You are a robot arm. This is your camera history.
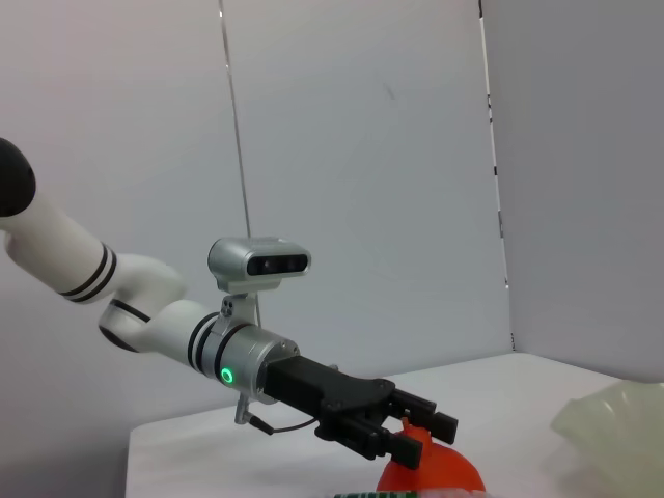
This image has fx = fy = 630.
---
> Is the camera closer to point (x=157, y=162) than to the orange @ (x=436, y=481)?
No
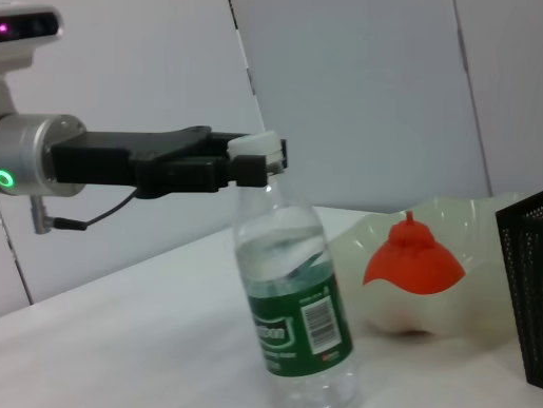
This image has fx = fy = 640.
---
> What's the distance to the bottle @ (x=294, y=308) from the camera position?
0.386 m
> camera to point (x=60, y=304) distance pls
0.822 m
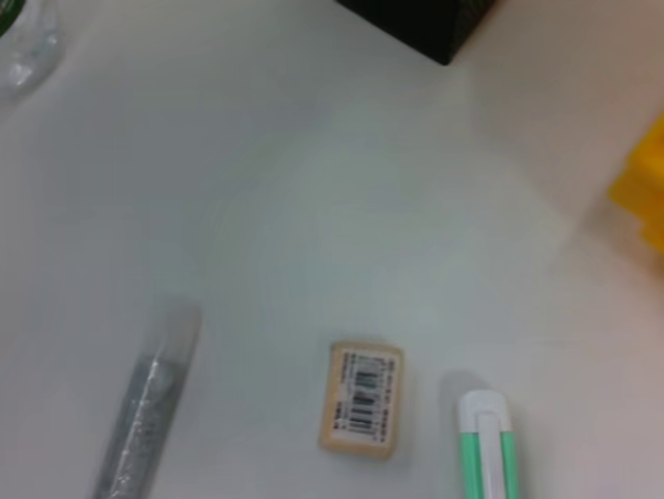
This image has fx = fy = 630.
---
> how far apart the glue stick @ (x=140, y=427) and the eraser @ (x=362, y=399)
0.071 m
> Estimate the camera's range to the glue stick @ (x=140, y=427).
0.199 m
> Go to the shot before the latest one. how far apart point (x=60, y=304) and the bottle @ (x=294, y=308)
0.522 m
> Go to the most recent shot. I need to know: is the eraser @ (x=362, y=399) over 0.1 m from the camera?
Yes
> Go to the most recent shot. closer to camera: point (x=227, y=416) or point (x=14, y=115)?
Point (x=227, y=416)
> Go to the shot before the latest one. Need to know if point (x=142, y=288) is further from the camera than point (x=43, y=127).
Yes
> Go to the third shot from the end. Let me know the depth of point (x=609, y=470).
0.466 m
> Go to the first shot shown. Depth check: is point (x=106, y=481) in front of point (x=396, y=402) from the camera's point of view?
No
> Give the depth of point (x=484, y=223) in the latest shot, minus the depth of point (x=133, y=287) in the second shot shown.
-0.600 m
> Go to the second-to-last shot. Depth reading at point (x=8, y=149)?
0.423 m
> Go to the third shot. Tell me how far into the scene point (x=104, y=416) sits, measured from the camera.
0.206 m
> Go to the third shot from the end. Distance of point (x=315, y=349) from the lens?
0.926 m
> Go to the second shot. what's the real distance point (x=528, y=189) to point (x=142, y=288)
0.465 m
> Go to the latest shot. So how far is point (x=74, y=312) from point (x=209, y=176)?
0.065 m
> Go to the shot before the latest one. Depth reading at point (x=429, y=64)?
0.713 m
